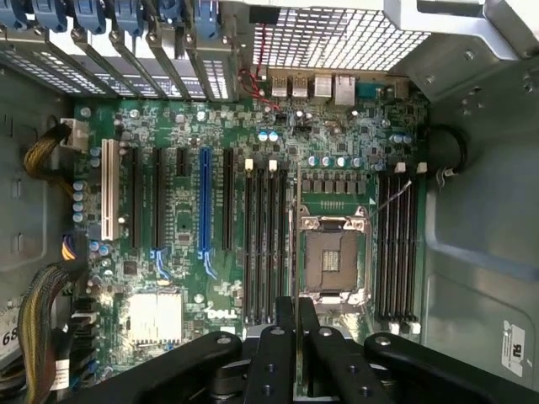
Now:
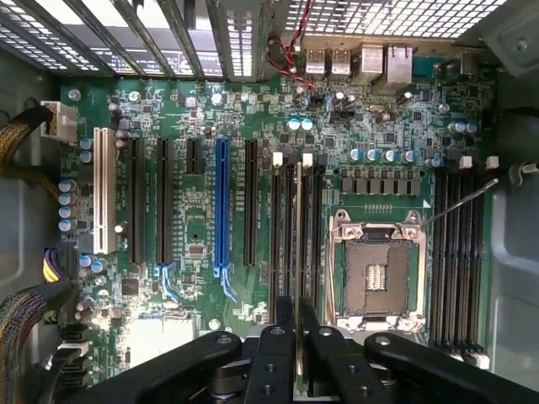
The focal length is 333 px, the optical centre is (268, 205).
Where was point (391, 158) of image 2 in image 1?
[341, 164]
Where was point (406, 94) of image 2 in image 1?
[353, 112]
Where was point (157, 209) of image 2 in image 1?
[153, 205]
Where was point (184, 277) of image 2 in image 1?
[174, 260]
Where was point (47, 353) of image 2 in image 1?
[63, 320]
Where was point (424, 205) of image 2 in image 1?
[370, 202]
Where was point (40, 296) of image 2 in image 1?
[64, 268]
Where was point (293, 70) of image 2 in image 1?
[262, 93]
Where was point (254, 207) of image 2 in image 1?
[231, 203]
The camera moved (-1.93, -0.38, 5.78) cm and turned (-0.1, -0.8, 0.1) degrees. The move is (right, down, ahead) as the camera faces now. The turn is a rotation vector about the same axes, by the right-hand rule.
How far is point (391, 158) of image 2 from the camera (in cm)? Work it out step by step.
Match in image 1: (341, 164)
Lens distortion: small
Corrected for the turn = (341, 164) rotated by (0.1, 0.8, -0.1) degrees = (346, 163)
Parallax in x = 346 − 391 = -45 px
Pixels from centre = 346 − 268 = 78 px
Depth = (focal length × move right − pixels from centre × move ahead) / parallax = (333 × (-1.93) − 78 × 5.78) / (-45) = (-642.69 − 450.84) / (-45) = -1093.53 / (-45) = 24.3 cm
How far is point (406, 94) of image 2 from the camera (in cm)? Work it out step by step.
Match in image 1: (353, 112)
Lens distortion: small
Corrected for the turn = (353, 112) rotated by (0.1, 0.8, -0.1) degrees = (358, 111)
Parallax in x = 358 − 406 = -48 px
Pixels from centre = 358 − 268 = 90 px
Depth = (focal length × move right − pixels from centre × move ahead) / parallax = (333 × (-1.93) − 90 × 5.78) / (-48) = (-642.69 − 520.2) / (-48) = -1162.89 / (-48) = 24.2 cm
